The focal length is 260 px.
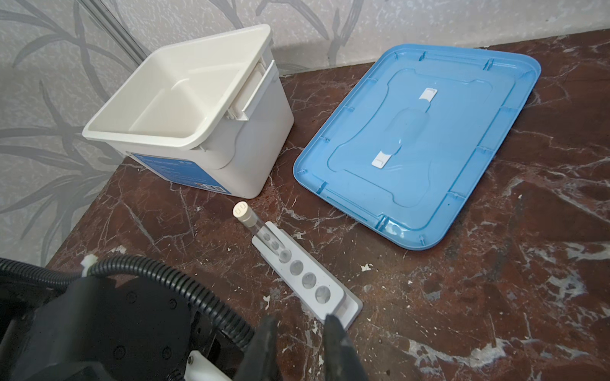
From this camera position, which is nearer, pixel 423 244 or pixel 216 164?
pixel 423 244

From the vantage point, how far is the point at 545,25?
432 mm

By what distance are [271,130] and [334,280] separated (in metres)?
0.260

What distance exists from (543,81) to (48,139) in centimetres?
101.3

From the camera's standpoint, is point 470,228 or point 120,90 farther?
point 120,90

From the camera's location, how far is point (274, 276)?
0.370 m

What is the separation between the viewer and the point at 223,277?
1.310 ft

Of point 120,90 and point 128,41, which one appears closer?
point 120,90

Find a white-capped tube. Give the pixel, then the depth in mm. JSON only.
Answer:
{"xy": [252, 221], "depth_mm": 245}

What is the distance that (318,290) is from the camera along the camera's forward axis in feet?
0.960

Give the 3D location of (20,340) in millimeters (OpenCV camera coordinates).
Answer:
(-176, 87, 157)

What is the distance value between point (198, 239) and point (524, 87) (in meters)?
0.549

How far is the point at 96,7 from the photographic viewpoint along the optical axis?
2.154ft

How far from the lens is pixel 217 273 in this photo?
407 millimetres

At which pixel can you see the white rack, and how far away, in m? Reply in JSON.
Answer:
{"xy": [304, 277], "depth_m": 0.304}

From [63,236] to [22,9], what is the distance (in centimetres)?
51.7

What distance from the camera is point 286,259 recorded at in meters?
0.320

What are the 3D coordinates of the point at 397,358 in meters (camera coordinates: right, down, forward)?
(0.095, 0.162, 0.278)

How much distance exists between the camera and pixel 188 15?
617mm
